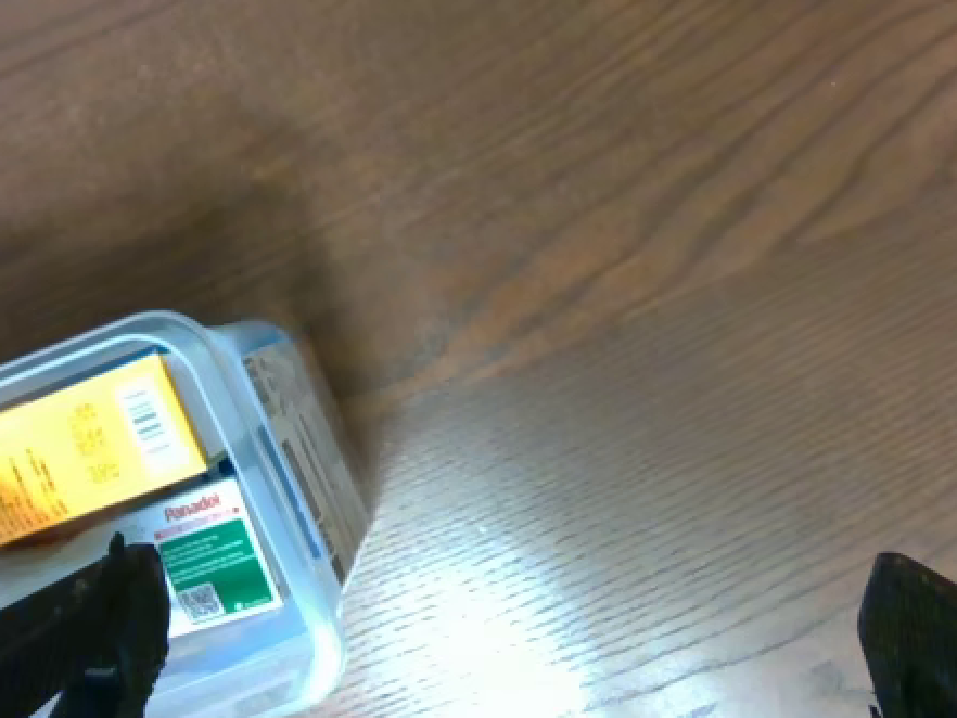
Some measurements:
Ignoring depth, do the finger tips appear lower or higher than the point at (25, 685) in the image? The finger tips are higher in the image.
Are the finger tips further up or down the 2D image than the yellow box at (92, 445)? The finger tips are further down in the 2D image.
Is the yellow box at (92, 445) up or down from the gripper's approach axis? The gripper should go down.
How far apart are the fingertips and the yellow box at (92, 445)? 17.9cm away.
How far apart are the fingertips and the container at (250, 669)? 20.6cm away.
